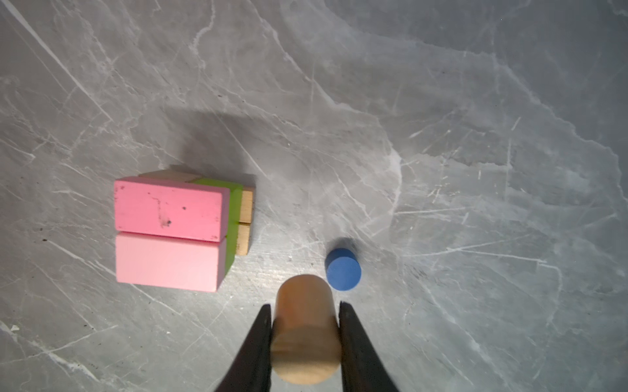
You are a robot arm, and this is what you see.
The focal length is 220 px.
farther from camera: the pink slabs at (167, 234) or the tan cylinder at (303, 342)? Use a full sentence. Comparing the pink slabs at (167, 234) with the tan cylinder at (303, 342), the object at greater depth is the pink slabs.
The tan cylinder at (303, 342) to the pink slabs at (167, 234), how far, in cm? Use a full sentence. distance from the tan cylinder at (303, 342) to the pink slabs at (167, 234) is roughly 9.8 cm
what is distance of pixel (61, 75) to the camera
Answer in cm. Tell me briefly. From the lens, pixel (61, 75) is about 16.6 cm away.
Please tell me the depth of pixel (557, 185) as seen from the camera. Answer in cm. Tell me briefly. The distance between the lens and pixel (557, 185) is 19.6 cm.
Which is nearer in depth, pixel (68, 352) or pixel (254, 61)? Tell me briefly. Depth-wise, of pixel (68, 352) and pixel (254, 61), the nearer is pixel (254, 61).
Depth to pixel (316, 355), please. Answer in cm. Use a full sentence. Relative to the camera, pixel (316, 355) sits at a depth of 8.1 cm.
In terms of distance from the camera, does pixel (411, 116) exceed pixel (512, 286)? no
